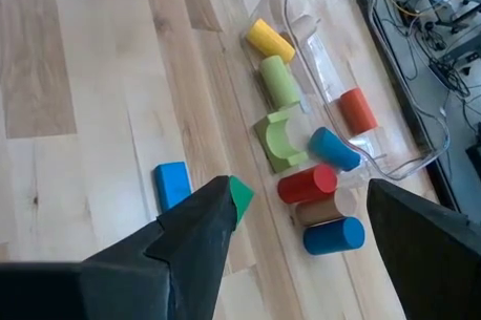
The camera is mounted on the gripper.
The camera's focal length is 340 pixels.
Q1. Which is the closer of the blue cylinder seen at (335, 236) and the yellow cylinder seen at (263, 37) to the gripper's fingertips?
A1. the blue cylinder

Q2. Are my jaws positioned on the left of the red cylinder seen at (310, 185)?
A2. yes

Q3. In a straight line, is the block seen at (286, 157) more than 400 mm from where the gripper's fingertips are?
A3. no

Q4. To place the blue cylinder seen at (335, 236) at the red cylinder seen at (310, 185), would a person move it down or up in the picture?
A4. up

